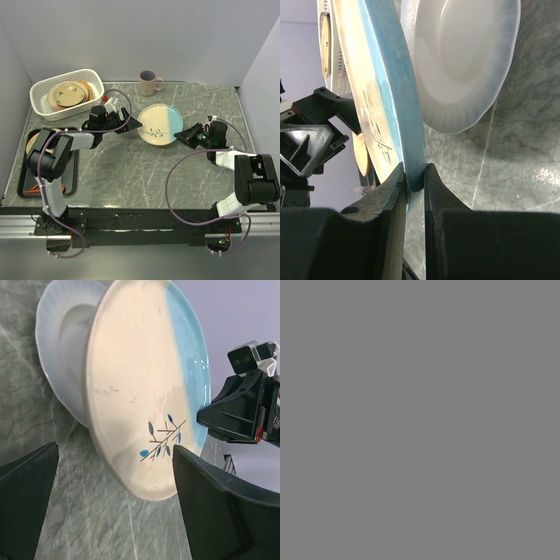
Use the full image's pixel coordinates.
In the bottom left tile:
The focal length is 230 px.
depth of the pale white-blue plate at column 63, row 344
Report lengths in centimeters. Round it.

The pale white-blue plate at column 63, row 344 sits about 24 cm away.

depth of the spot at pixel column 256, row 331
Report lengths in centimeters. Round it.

The spot at pixel column 256, row 331 sits about 60 cm away.

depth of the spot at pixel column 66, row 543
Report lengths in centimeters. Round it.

The spot at pixel column 66, row 543 sits about 22 cm away.

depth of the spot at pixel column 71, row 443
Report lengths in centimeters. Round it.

The spot at pixel column 71, row 443 sits about 24 cm away.

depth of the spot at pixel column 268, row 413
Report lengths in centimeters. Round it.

The spot at pixel column 268, row 413 sits about 31 cm away.

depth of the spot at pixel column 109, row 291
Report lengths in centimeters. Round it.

The spot at pixel column 109, row 291 sits about 15 cm away.

